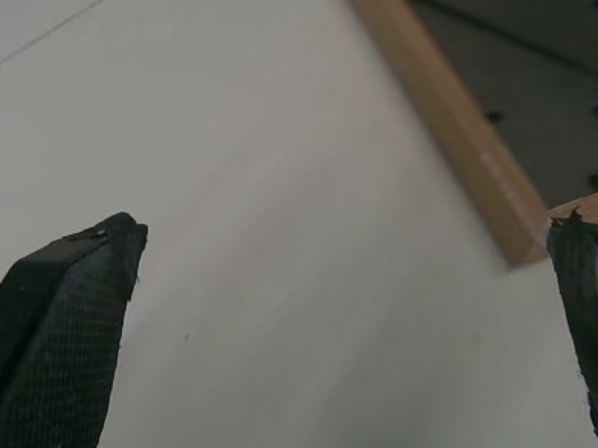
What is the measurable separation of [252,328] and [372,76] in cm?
11.4

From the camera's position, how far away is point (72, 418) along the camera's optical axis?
75mm

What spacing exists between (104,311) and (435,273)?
5.32 inches

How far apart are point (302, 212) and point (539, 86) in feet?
0.32

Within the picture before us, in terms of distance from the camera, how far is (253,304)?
0.639 feet

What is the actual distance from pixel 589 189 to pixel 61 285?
0.17m

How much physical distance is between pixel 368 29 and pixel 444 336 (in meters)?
0.13

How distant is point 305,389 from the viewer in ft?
0.60

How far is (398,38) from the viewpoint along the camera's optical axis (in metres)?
0.23

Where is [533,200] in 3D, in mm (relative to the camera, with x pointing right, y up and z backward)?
(74, 8, -190)

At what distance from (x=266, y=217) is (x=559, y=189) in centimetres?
9.7

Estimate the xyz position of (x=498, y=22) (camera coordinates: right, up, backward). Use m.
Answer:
(0.076, 0.078, -0.226)

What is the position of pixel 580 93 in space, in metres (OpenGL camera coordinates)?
(0.101, 0.047, -0.212)

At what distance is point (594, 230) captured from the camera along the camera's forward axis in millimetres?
89

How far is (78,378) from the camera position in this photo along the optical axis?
0.08 meters

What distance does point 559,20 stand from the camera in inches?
8.99

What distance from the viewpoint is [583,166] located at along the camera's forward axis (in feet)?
0.65

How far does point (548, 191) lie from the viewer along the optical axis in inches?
7.57
